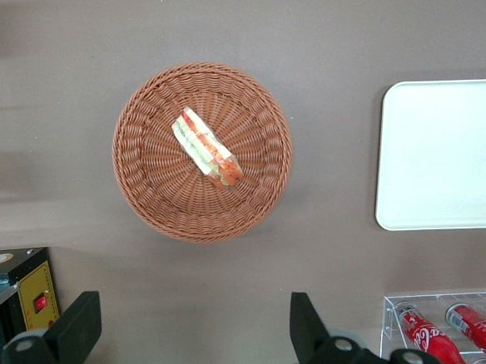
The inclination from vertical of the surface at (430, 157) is 90°.
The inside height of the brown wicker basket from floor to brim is 0.05 m.
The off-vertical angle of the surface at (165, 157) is 88°.
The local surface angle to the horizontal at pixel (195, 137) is 50°.
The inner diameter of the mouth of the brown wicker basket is 0.27 m.
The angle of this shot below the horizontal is 80°.
